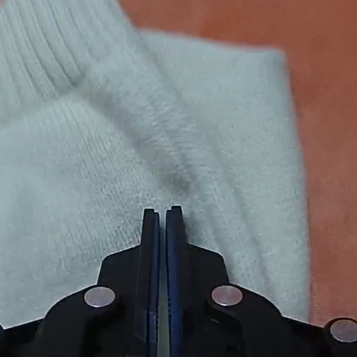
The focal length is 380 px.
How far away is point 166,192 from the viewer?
12.1 centimetres

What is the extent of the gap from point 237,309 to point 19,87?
122 millimetres

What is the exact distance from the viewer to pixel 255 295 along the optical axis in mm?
81

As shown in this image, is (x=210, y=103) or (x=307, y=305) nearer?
(x=307, y=305)

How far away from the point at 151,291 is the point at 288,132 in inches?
2.79

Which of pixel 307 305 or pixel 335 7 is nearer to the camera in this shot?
pixel 307 305

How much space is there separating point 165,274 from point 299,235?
4.4 centimetres

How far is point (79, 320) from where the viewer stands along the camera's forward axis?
73 mm

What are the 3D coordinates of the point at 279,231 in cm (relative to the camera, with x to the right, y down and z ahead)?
(3.1, 1.7, 11.5)

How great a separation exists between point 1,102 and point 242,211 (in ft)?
0.348

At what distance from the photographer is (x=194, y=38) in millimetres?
141

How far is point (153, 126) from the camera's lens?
4.89 inches

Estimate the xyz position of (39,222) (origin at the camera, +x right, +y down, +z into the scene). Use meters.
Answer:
(-0.047, 0.016, 0.125)

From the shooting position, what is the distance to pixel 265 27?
0.143 metres

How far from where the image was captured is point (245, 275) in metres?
0.110

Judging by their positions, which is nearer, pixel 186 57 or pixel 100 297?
pixel 100 297

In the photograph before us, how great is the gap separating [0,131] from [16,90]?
0.061 ft

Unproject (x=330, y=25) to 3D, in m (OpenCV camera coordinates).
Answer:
(0.064, -0.061, 0.140)

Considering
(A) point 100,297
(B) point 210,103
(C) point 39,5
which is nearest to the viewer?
(A) point 100,297

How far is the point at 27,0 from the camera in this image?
0.506ft

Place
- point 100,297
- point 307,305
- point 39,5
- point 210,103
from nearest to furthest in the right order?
point 100,297
point 307,305
point 210,103
point 39,5

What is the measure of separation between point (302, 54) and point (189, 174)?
0.067 meters

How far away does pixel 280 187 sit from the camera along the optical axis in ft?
0.391
